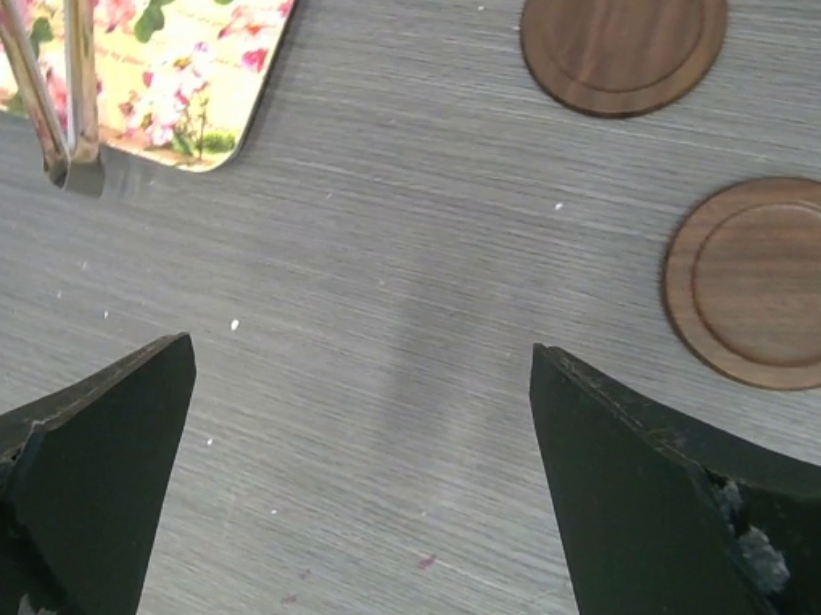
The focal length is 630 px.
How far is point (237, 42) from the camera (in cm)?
34.2
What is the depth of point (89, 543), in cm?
9.8
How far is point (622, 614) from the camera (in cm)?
9.6
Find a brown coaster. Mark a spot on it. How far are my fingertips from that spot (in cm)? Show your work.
Where the fingertips would meet: at (357, 357), depth ≈ 14.9 cm
Brown coaster: at (627, 15), depth ≈ 28.6 cm
Ahead = object depth - fingertip depth = 28.6 - 14.9 = 13.7 cm
Right of the fingertips ≈ 12.1 cm
Down from the fingertips ≈ -14.0 cm
Straight-line distance = √(ahead² + right² + down²) = √(13.7² + 12.1² + (-14.0)²) = 23.0 cm
